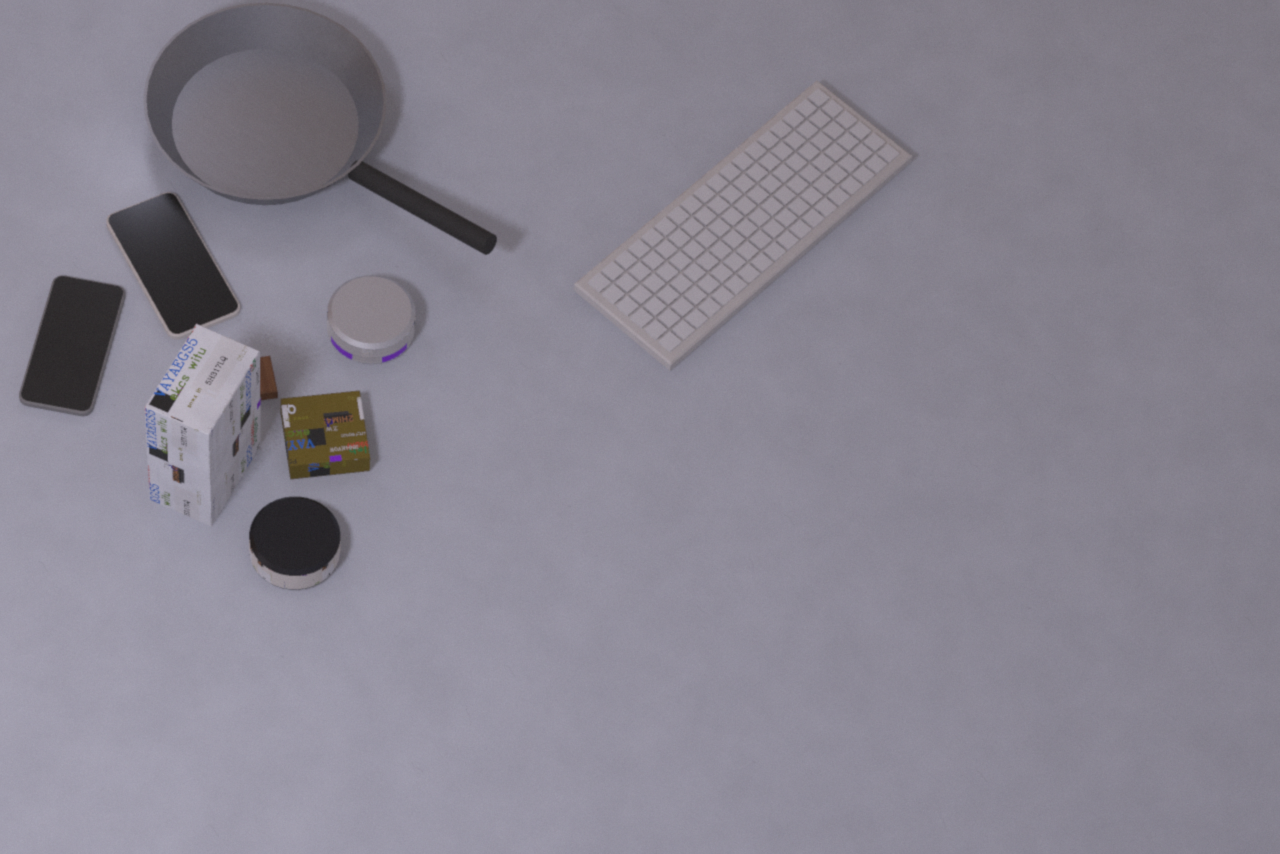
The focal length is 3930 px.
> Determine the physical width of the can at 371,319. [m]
~0.08 m
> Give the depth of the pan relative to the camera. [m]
~3.94 m
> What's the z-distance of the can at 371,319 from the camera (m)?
~3.78 m
